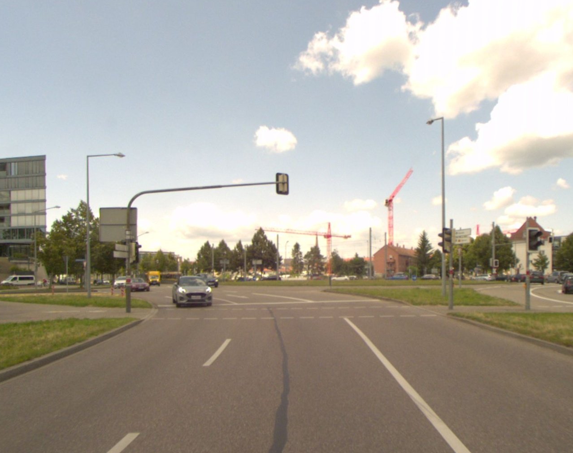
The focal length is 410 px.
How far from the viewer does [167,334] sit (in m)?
11.9

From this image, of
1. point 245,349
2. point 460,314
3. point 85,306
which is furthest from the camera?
point 85,306

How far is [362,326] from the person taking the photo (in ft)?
40.0

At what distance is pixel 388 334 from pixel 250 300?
15.8 m

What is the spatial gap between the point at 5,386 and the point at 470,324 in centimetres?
1067

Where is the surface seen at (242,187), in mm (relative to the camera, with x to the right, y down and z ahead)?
(-1916, -1659, 18722)

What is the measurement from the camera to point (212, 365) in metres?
7.52

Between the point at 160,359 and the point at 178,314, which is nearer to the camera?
the point at 160,359

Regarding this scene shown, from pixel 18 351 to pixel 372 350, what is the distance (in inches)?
299

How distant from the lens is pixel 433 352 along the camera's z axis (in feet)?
25.6

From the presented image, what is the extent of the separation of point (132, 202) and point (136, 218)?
72cm

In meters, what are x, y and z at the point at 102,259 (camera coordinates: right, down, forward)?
(-28.50, 5.32, 64.77)

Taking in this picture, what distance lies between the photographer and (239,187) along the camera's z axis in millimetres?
18678

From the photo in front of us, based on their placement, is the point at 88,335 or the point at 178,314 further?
the point at 178,314

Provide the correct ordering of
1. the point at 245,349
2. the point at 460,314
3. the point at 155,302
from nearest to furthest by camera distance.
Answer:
the point at 245,349, the point at 460,314, the point at 155,302

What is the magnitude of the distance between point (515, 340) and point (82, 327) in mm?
12121

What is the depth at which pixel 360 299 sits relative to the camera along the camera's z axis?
78.3 ft

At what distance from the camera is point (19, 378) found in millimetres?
6868

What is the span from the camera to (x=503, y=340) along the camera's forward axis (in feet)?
28.6

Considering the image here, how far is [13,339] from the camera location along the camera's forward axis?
34.1 ft

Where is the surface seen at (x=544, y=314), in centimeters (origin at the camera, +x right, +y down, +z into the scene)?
(968, 327, 1455)

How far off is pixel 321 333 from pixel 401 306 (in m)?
8.92
